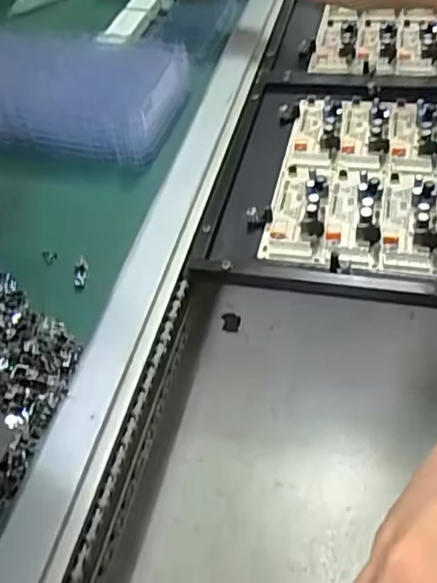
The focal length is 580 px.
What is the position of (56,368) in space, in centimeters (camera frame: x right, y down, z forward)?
(-10.8, 5.0, 39.5)

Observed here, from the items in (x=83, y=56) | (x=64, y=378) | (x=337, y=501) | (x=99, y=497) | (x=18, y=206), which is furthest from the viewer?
(x=83, y=56)

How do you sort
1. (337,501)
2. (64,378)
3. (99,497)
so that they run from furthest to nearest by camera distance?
(337,501)
(64,378)
(99,497)

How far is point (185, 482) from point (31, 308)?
0.570 feet

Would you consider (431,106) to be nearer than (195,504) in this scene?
No

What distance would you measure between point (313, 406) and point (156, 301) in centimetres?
15.9

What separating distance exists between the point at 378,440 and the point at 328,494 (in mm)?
56

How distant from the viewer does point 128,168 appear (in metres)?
0.519

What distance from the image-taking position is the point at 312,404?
0.481m

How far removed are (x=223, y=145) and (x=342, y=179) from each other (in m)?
0.124

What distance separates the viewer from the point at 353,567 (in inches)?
15.87

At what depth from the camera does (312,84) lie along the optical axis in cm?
56.6

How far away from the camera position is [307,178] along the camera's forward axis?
1.589 ft

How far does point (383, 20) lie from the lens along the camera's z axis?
644 mm

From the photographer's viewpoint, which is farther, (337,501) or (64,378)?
(337,501)

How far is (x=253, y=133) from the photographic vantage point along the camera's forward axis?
0.533 metres

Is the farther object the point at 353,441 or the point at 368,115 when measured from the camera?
the point at 368,115

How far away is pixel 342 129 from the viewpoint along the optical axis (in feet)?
1.713

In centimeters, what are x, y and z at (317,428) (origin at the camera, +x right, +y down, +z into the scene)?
(7.9, 10.8, 46.7)

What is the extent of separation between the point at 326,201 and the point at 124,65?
0.865ft

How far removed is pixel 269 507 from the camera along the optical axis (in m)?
0.440

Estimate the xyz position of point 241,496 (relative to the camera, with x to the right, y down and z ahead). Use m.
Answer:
(0.017, 0.152, 0.446)

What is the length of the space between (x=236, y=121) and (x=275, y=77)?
7.6cm
